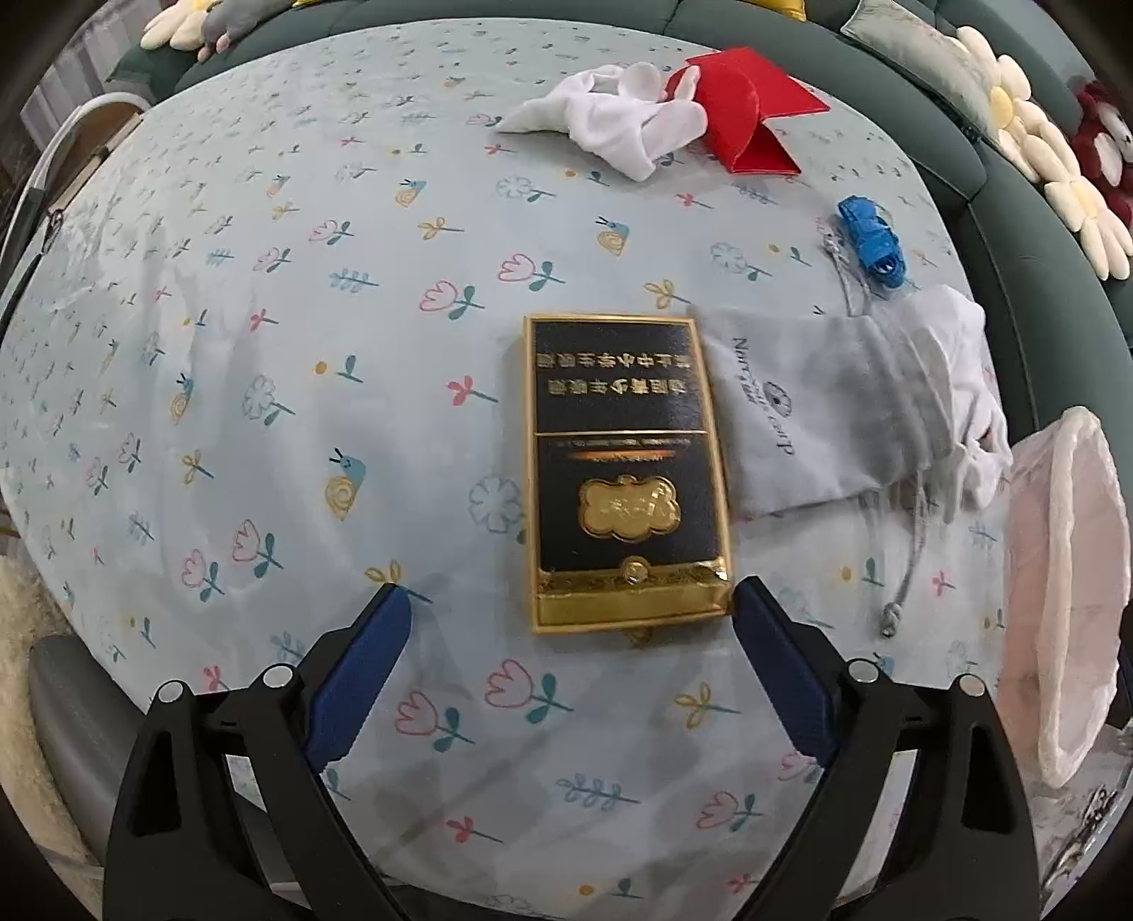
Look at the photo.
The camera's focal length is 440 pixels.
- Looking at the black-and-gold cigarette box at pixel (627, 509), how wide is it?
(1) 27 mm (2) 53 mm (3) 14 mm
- (2) 53 mm
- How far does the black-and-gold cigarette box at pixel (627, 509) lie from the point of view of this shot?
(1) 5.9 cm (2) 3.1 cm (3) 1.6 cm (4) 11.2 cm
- (4) 11.2 cm
